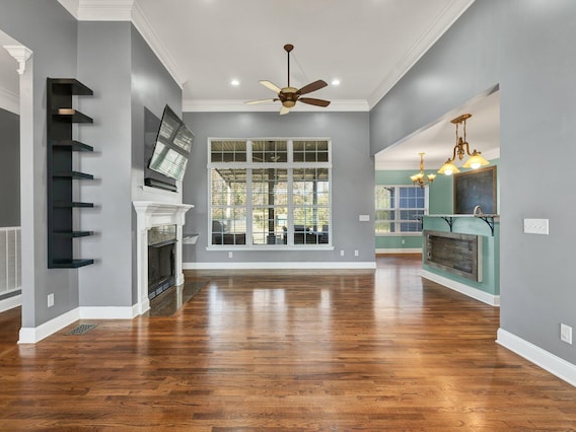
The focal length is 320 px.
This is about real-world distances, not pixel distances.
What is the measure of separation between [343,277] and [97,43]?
513 cm

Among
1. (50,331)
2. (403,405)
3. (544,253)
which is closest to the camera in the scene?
(403,405)

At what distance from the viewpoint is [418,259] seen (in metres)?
9.12

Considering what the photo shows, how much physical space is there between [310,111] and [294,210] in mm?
2120

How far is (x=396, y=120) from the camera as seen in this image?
17.7 ft

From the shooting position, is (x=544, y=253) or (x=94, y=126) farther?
(x=94, y=126)

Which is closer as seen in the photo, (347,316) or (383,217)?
(347,316)

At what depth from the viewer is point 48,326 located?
301 centimetres

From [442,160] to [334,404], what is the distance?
9.75 metres

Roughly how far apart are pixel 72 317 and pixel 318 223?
15.4ft

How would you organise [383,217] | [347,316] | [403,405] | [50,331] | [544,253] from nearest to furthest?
[403,405]
[544,253]
[50,331]
[347,316]
[383,217]

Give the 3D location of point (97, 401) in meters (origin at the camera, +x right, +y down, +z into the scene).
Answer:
(-1.22, 1.19, 1.99)

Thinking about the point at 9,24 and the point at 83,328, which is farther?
the point at 83,328

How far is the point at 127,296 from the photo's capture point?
355 centimetres

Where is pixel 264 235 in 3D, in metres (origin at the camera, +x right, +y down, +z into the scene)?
(-0.52, 0.42, 6.81)

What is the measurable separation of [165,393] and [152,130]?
322 cm

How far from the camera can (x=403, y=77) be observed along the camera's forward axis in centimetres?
509

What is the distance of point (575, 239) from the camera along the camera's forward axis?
225 cm

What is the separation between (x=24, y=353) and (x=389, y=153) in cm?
844

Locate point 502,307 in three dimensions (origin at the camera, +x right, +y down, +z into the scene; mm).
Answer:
(1936, 831, 2982)

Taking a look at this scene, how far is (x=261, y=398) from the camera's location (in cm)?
207

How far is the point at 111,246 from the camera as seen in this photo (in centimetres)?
349

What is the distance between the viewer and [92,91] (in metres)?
3.41
